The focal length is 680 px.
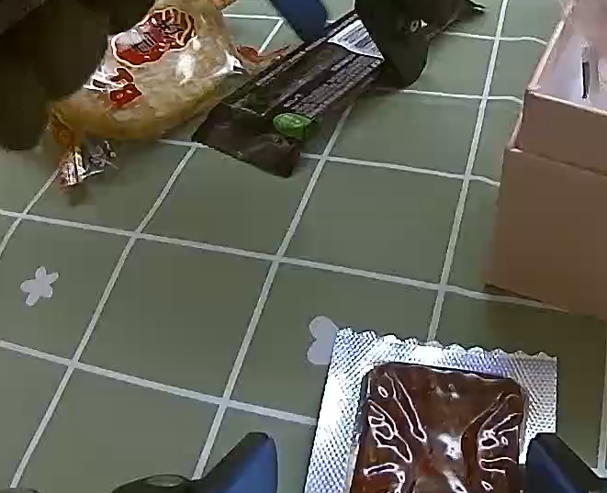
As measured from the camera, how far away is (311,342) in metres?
0.189

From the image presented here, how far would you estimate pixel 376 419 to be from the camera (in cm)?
17.1

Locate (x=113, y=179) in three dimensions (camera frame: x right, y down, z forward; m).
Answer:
(-0.070, -0.025, 0.245)

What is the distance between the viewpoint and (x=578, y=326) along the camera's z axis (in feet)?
0.595

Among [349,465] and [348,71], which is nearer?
[349,465]

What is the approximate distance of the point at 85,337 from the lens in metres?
0.200

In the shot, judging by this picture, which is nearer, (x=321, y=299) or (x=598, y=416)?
(x=598, y=416)

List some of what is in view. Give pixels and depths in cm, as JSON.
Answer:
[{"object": "foil-edged brown snack packet", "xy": [432, 476], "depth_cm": 15.8}, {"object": "green checked cloth", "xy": [171, 310], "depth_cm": 20.3}, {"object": "dark bar", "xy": [297, 94], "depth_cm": 25.5}]

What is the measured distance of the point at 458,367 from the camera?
0.583 ft

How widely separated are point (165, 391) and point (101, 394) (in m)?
0.020

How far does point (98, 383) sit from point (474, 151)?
5.79 inches

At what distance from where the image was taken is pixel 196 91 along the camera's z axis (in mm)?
254

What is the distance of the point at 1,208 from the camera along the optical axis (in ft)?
0.798

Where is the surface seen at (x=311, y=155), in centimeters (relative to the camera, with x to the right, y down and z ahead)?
(0.3, -3.2, 24.1)

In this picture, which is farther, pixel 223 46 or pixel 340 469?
pixel 223 46

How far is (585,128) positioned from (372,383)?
0.085 metres

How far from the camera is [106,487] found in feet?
0.549

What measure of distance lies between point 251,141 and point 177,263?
0.058 metres
